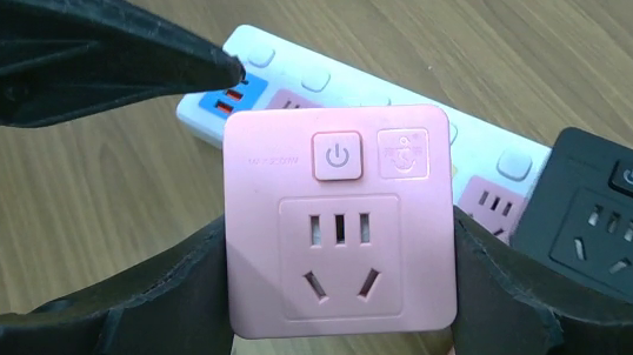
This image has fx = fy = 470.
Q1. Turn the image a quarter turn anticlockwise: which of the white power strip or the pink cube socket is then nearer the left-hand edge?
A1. The white power strip.

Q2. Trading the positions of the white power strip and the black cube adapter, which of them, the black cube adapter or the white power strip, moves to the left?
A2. The black cube adapter.

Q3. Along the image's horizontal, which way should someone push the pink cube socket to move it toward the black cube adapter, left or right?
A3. Right.

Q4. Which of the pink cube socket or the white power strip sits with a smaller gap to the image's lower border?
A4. The pink cube socket.

